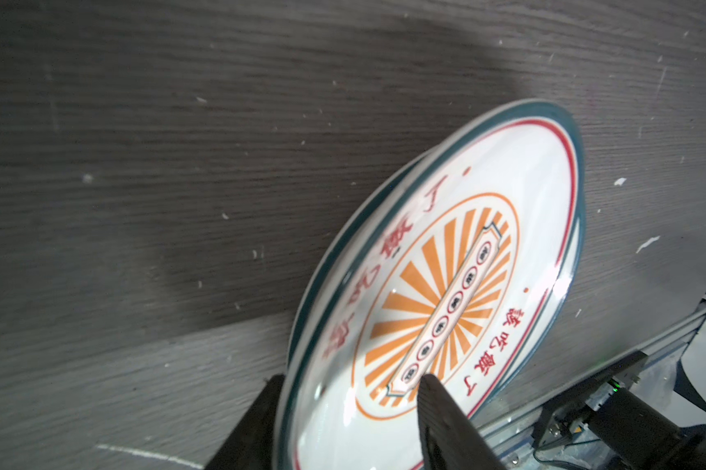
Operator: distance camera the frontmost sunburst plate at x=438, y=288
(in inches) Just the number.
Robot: 4.6
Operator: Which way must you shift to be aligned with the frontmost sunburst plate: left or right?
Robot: right
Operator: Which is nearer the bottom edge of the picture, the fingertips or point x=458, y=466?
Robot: point x=458, y=466
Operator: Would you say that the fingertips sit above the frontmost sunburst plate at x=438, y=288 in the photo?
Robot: no
